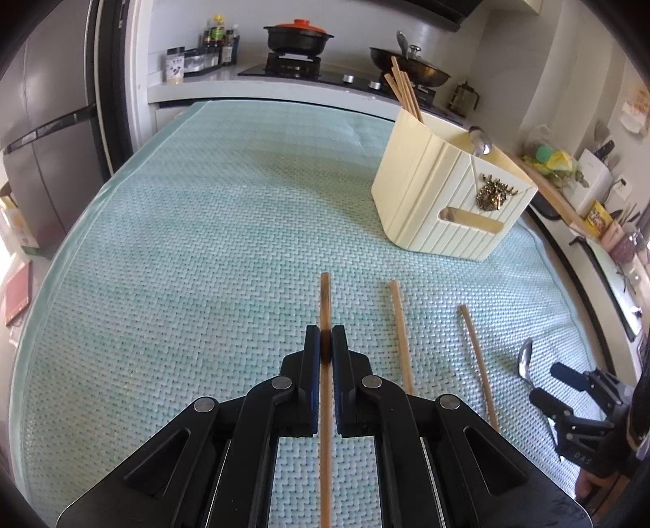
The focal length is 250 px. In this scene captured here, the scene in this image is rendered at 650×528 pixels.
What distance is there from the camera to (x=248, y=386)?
0.15 meters

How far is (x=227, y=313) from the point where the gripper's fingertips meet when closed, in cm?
8.7

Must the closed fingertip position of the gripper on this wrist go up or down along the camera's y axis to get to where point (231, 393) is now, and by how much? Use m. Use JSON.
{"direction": "down", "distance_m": 0.046}

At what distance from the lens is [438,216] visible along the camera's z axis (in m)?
0.22

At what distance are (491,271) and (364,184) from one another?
8.44 inches

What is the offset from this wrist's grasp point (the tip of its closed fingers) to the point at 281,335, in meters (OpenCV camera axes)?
(-0.030, 0.014, 0.046)

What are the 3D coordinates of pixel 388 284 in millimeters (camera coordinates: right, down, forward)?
(61, 14, 228)

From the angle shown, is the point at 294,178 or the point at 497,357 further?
the point at 294,178

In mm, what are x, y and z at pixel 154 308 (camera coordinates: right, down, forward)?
(-133, 31, 165)

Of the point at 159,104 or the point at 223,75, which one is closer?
the point at 159,104

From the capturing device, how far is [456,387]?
0.17 m

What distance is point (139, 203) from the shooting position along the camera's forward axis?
0.759 ft

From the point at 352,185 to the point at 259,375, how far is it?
10.66 inches

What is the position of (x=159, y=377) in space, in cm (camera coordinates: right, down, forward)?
(-11.2, 7.4, 13.4)

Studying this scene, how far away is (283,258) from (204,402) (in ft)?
0.55

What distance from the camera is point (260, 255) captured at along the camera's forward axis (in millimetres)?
220

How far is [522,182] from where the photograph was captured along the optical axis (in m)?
0.18

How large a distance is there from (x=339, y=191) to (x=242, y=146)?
7.12 inches

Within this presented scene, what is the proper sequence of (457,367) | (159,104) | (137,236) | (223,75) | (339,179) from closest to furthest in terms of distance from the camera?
1. (457,367)
2. (137,236)
3. (339,179)
4. (159,104)
5. (223,75)

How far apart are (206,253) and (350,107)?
1.881 ft

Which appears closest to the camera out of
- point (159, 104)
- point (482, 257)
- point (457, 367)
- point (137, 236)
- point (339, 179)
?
point (457, 367)

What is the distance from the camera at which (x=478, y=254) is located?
0.27m

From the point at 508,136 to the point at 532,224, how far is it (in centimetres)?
57.1

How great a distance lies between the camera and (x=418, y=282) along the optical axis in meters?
0.23

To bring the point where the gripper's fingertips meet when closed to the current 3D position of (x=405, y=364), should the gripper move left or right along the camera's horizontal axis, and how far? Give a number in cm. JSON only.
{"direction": "right", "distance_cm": 6.3}

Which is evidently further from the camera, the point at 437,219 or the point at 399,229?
the point at 399,229

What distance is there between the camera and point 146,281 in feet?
0.58
